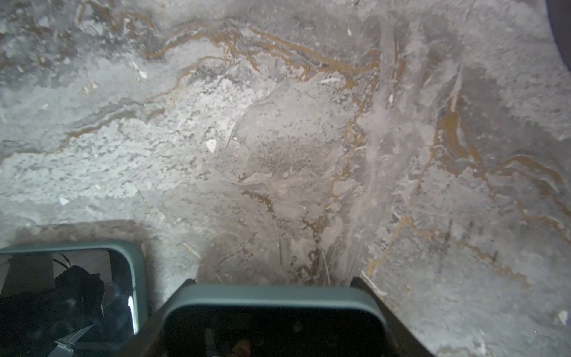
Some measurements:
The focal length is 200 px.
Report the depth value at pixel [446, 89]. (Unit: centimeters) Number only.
10.7
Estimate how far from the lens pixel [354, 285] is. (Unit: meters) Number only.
0.092
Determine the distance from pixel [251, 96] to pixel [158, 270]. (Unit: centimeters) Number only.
9.2
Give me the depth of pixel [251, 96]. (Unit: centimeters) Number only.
9.8
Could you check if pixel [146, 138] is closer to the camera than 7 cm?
No.
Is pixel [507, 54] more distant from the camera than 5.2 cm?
Yes.
